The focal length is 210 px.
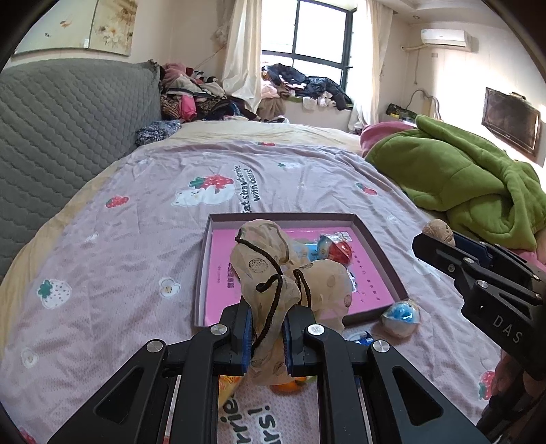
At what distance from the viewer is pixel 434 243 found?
110 mm

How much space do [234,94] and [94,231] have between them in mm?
2056

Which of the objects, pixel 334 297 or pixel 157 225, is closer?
pixel 334 297

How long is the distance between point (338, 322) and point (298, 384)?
0.367 feet

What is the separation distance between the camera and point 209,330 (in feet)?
0.253

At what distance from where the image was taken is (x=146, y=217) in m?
0.397

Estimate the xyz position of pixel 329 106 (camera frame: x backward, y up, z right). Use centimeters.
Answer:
(-238.4, 172.2, 80.6)

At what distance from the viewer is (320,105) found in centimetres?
233.8

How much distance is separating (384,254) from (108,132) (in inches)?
44.83

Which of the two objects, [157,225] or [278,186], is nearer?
[157,225]

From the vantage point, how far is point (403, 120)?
218.0 centimetres

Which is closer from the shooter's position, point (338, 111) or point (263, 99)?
point (263, 99)

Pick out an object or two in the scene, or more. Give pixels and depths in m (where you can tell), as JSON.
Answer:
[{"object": "green quilt", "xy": [460, 177]}, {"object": "beige drawstring pouch", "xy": [273, 269], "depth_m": 0.102}, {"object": "walnut", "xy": [440, 231], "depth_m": 0.115}, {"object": "red-and-white wrapped ball", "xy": [337, 250], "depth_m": 0.302}, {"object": "blue-white ball", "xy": [401, 315], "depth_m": 0.210}, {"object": "grey headboard", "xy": [61, 126]}]

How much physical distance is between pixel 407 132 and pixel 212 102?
157.9cm

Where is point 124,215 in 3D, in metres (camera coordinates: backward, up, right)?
(-0.394, 0.042, -0.328)

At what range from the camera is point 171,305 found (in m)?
0.252

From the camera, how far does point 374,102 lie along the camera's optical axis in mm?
2104

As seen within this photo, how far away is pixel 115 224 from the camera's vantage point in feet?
1.208
